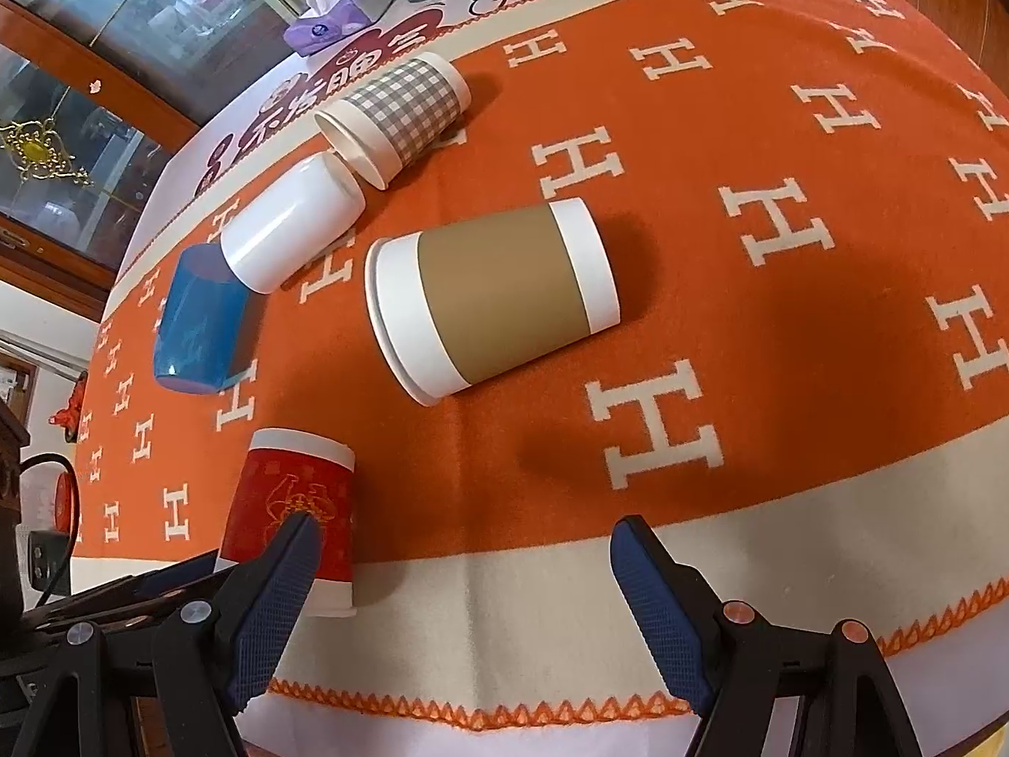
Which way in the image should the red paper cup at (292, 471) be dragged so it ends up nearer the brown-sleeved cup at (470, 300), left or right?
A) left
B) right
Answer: B)
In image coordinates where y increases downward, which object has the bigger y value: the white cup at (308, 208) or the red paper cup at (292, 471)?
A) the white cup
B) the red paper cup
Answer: B)
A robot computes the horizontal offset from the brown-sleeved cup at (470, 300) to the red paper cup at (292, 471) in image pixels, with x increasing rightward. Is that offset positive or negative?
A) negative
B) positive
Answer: A)
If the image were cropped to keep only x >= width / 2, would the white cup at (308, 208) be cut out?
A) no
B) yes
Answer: B)
